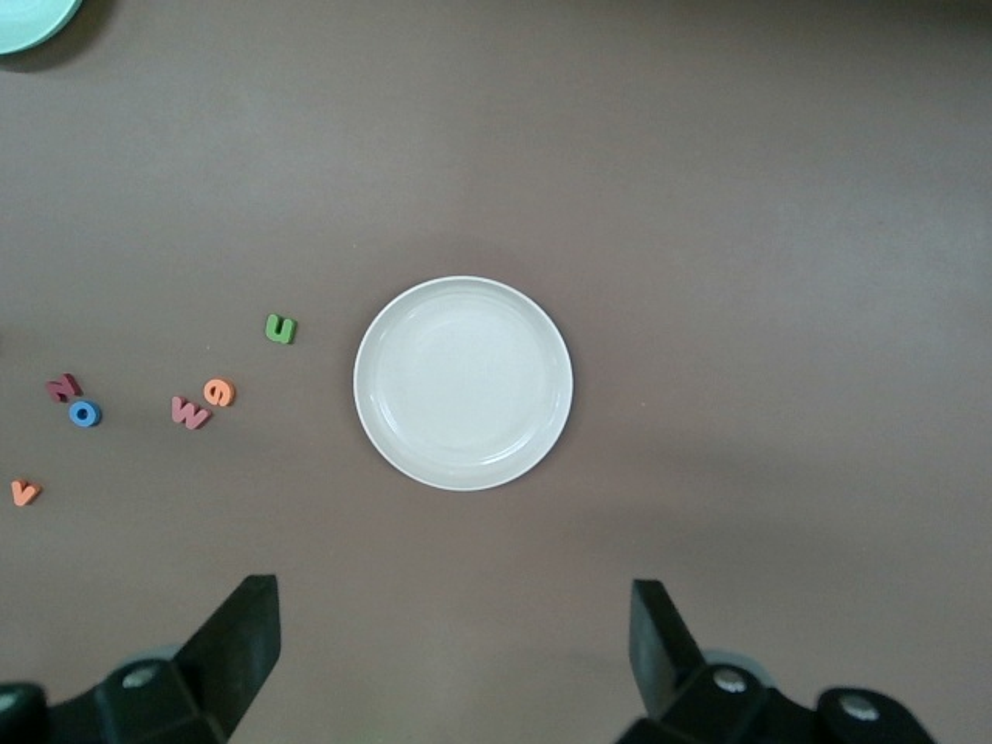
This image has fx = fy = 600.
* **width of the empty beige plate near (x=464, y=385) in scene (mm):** 201
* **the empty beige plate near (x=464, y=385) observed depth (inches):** 22
